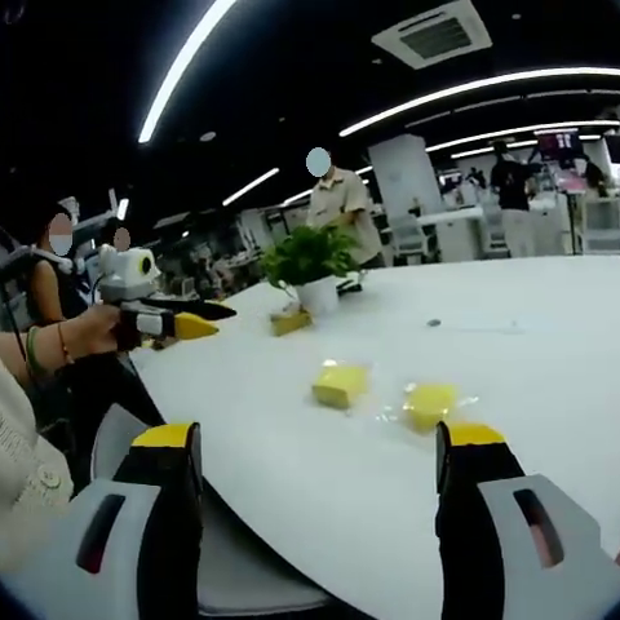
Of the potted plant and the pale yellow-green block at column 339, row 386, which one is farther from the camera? potted plant
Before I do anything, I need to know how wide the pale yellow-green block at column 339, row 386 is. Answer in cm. 9.5
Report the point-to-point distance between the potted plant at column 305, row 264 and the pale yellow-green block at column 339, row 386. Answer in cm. 49.2
